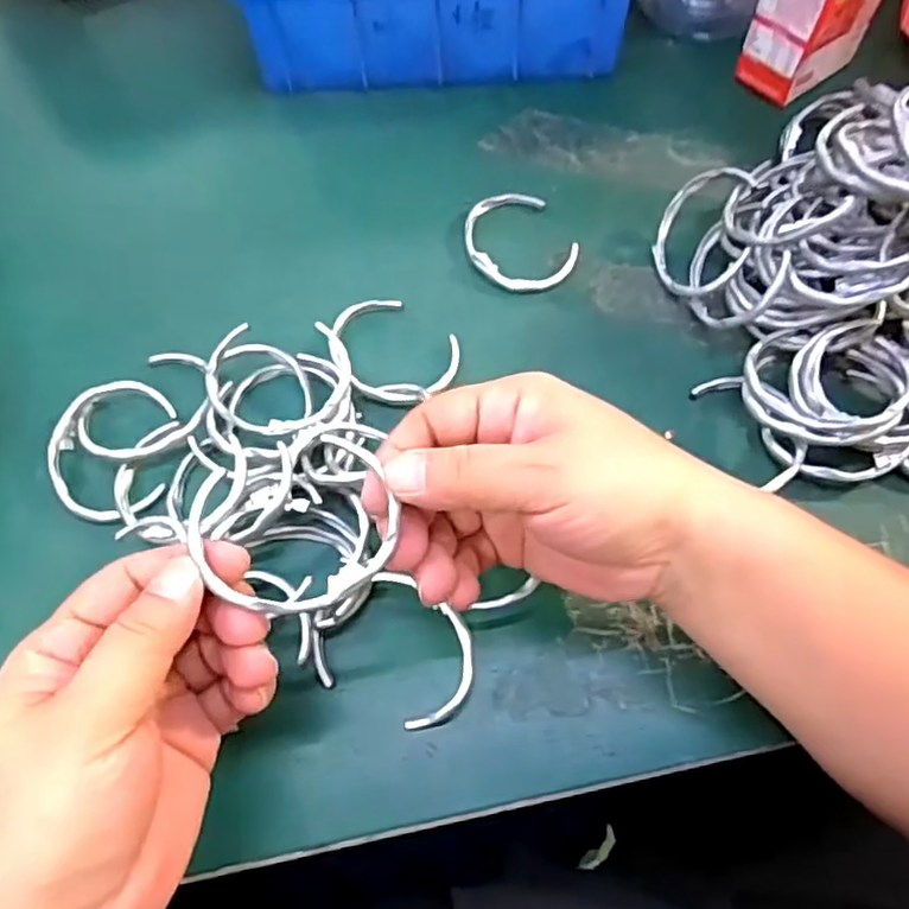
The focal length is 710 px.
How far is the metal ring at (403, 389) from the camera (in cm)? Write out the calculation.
Edges: (338, 336), (456, 337)
Real span ≈ 5.9 cm
Apparent span = √((456 − 338)² + (337 − 336)²) = 118 px
Depth = focal length × real span ÷ apparent span = 710 × 5.9 ÷ 118 = 35.5 cm
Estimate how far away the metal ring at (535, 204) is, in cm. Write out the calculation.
Edges: (464, 245), (579, 245)
Real span ≈ 6.3 cm
Apparent span = 579 − 464 = 115 px
Depth = focal length × real span ÷ apparent span = 710 × 6.3 ÷ 115 = 38.9 cm
